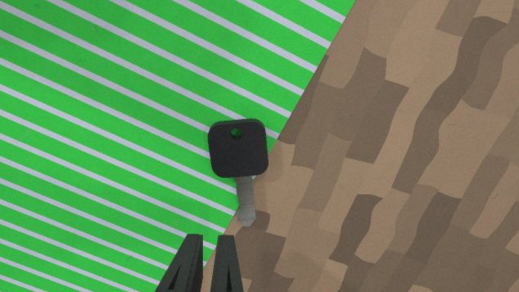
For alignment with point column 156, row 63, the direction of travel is left.
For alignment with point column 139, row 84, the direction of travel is left.
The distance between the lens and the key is 11.1 cm.
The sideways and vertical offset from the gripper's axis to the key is 0.9 cm to the right and 2.7 cm up.
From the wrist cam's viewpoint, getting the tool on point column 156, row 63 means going up.
